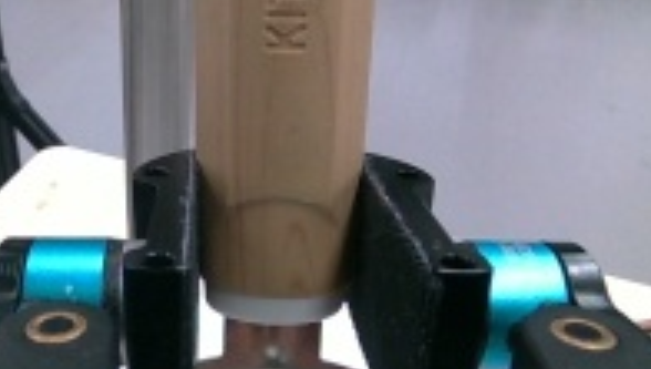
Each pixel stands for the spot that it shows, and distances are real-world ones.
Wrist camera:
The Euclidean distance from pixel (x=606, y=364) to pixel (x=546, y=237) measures 5.4 ft.
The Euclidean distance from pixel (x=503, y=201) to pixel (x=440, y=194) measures 0.5 ft.
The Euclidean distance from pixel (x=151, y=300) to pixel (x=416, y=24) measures 8.3 ft.
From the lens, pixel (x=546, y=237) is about 5.4 ft away.
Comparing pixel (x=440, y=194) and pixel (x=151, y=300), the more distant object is pixel (x=440, y=194).
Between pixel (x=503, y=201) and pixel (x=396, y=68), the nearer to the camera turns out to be pixel (x=503, y=201).
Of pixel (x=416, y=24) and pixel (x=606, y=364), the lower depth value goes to pixel (x=606, y=364).
